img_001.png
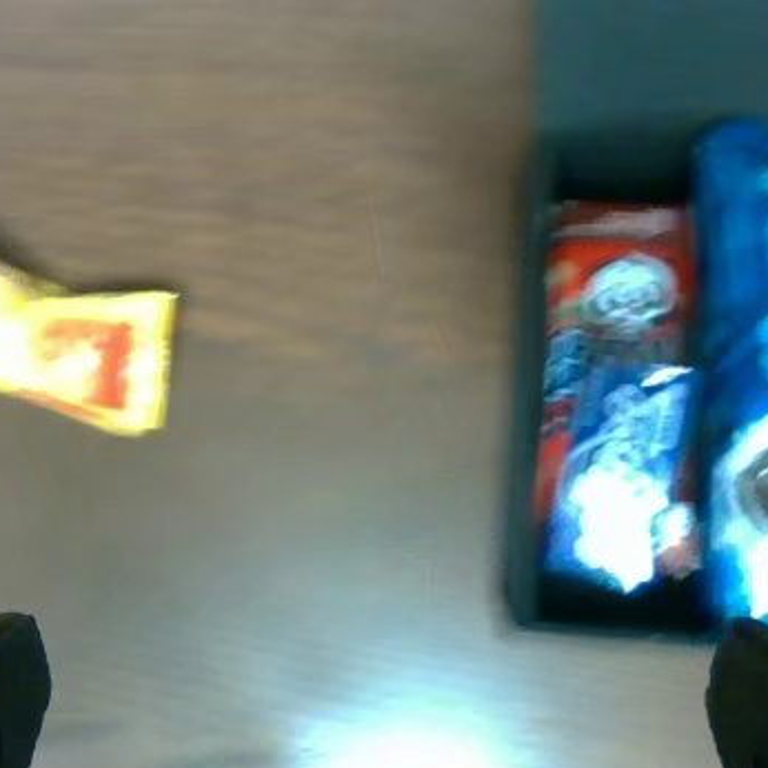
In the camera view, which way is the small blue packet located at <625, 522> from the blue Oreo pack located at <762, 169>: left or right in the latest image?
Left.
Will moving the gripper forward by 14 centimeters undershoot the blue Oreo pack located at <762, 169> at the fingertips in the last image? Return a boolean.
True
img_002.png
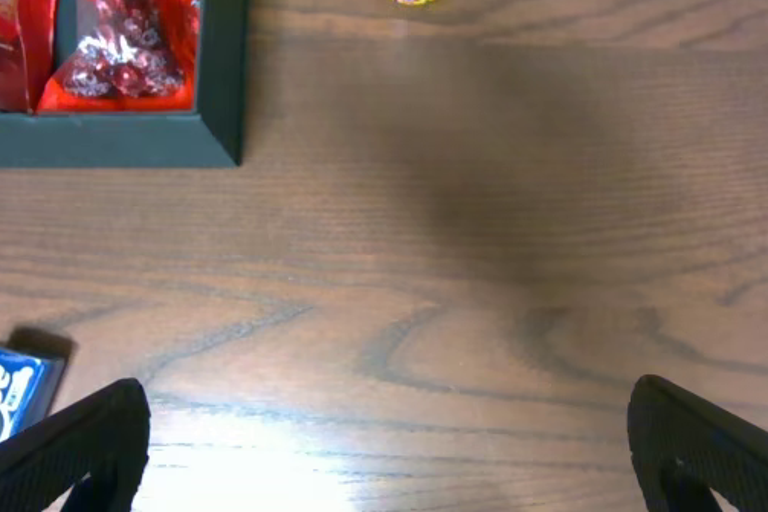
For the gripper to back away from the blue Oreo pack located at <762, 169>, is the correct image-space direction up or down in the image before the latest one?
Down.
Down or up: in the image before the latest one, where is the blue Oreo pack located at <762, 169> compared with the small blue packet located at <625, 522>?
Up.
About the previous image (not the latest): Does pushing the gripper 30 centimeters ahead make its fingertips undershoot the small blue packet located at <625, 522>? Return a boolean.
False
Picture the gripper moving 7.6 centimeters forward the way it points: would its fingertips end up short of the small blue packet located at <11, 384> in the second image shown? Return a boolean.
True
